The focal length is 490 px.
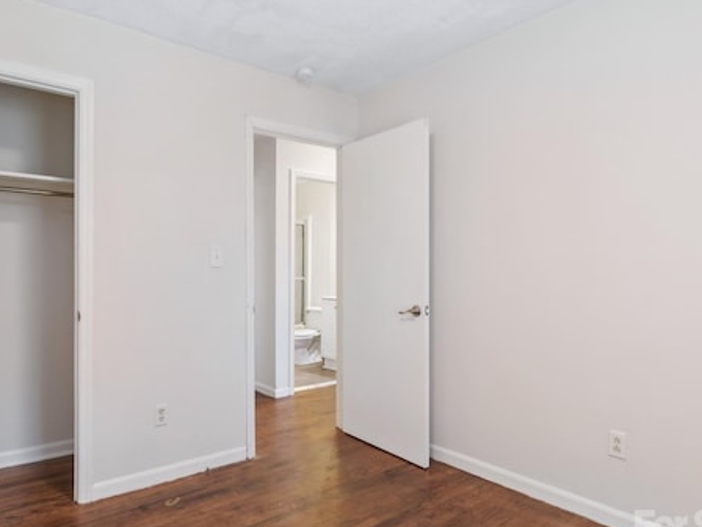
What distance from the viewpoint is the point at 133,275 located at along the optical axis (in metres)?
2.43

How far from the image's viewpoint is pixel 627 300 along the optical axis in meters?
2.26

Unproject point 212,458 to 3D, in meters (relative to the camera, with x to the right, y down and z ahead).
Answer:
(-0.80, 1.11, 2.72)

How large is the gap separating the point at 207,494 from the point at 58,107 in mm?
2395

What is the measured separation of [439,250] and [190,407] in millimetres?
1702

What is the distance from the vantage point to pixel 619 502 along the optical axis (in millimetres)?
2266

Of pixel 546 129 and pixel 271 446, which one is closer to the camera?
pixel 546 129

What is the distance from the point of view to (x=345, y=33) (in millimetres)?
2615

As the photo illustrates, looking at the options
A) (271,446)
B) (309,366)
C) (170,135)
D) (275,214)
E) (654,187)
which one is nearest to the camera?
(654,187)

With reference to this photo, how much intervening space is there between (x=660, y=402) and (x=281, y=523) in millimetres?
1674

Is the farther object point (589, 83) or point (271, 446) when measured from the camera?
point (271, 446)

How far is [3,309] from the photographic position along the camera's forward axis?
8.54 feet

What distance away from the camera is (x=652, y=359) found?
219 cm

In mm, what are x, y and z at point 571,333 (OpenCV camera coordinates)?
(1015, 327, 2433)

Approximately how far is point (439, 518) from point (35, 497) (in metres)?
1.95

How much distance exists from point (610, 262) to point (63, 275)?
9.60 feet

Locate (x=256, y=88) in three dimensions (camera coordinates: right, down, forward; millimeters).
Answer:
(-588, -1069, 2966)

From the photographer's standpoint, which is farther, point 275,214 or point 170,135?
point 275,214

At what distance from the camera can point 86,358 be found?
2260 millimetres

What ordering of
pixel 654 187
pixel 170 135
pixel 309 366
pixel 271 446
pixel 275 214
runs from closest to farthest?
pixel 654 187 < pixel 170 135 < pixel 271 446 < pixel 275 214 < pixel 309 366

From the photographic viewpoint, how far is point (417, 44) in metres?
2.79

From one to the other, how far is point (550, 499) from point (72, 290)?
2865 mm

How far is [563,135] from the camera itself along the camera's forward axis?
247 centimetres
